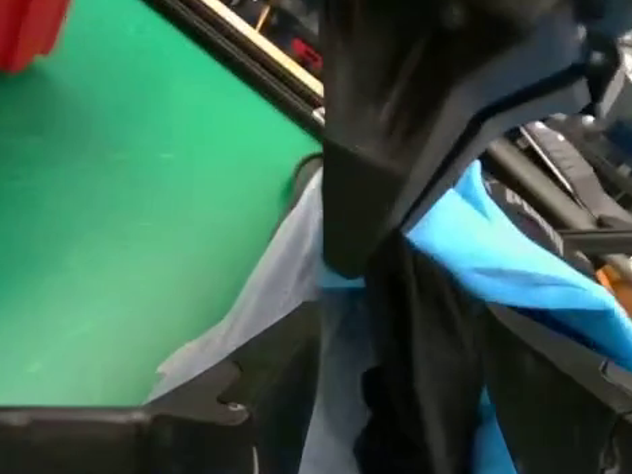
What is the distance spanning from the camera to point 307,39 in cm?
294.7

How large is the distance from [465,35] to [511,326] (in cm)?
5.7

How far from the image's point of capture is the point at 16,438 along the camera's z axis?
0.124 ft

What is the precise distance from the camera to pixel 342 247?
121mm

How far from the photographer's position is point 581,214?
2.174 ft

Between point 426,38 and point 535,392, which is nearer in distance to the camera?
point 535,392

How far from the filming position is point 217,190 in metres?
0.305

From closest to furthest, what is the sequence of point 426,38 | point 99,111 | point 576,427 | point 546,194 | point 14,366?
point 576,427 → point 426,38 → point 14,366 → point 99,111 → point 546,194

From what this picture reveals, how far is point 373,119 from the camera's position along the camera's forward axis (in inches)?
4.22

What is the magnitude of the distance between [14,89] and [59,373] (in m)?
0.182

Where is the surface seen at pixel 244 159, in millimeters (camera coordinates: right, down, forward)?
(-56, -61, 352)

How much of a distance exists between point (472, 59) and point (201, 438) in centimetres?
8.0

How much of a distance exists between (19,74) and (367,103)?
0.863 ft

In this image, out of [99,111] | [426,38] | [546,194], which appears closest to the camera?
[426,38]

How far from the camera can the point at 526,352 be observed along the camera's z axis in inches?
2.92

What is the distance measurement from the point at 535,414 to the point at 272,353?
0.046 m

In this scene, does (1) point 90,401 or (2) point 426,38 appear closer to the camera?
(2) point 426,38

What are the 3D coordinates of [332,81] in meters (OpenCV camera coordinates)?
(0.004, -0.039, 0.109)

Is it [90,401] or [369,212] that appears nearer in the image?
[369,212]

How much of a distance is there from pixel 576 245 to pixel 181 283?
0.383 metres

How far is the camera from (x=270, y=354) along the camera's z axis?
7.3 centimetres

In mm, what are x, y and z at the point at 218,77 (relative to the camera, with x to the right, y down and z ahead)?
(-93, -154, 429)

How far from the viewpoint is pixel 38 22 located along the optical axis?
25.0 centimetres
